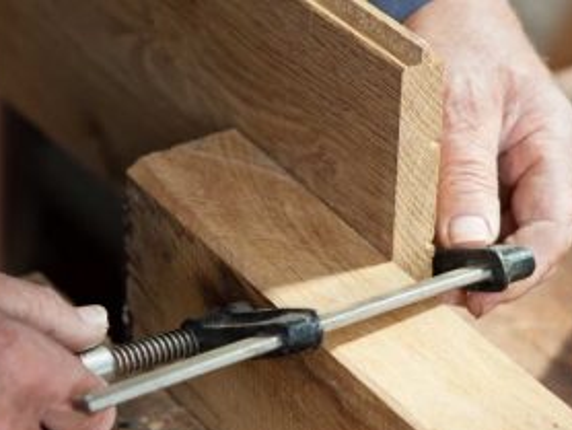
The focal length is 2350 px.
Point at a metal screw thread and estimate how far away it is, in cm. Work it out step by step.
Location: (155, 350)
Edges: (114, 363), (196, 340)
Size in pixels = sqrt((196 - 114)^2 + (363 - 340)^2) = 85 px
Actual size: about 4.0 cm
Depth = focal length * actual size / size in pixels = 2350 * 4.0 / 85 = 110.6 cm
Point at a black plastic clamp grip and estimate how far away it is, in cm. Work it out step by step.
Location: (258, 326)
Edges: (182, 326), (324, 332)
Size in pixels = sqrt((324 - 182)^2 + (332 - 326)^2) = 142 px
Actual size: about 6.6 cm
Depth = focal length * actual size / size in pixels = 2350 * 6.6 / 142 = 109.2 cm
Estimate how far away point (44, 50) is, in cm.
139.6
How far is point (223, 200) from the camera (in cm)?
117.5
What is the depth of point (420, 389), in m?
1.075
